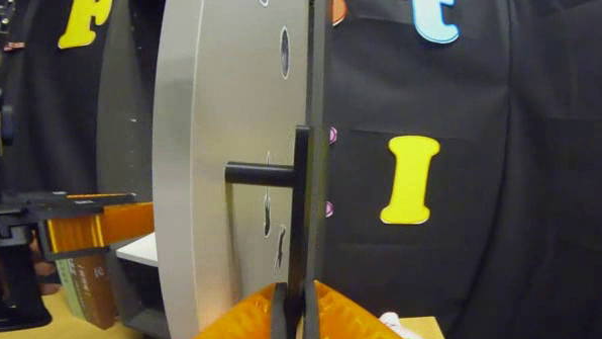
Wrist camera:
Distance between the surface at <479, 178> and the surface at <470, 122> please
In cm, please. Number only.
16
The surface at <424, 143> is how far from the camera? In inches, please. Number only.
29
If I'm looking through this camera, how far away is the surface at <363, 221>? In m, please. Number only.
0.75
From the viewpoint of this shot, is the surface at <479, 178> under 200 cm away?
Yes.
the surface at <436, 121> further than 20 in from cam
Yes.
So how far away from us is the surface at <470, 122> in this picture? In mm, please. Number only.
726
